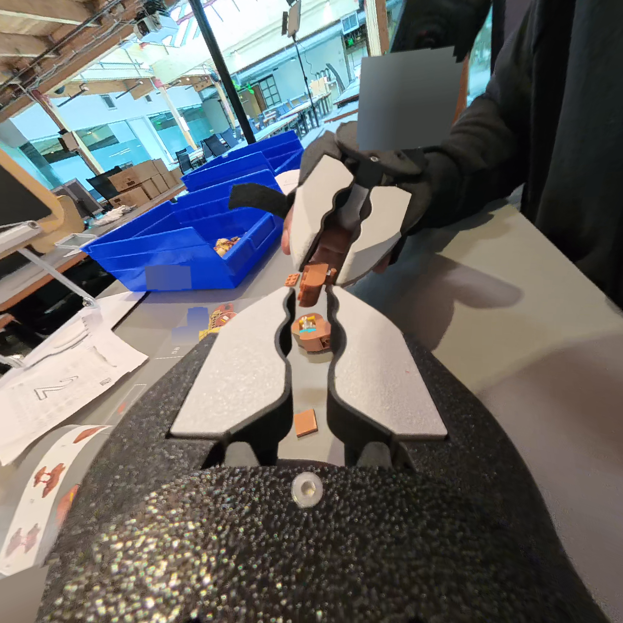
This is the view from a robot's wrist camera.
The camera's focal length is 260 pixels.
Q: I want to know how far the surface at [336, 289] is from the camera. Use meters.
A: About 0.121m
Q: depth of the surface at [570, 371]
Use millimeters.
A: About 160mm
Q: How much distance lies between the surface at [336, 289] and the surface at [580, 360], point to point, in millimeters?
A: About 166mm
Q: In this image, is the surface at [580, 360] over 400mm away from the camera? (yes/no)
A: No
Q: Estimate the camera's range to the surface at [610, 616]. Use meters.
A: About 0.095m
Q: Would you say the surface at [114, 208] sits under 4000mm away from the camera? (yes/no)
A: Yes
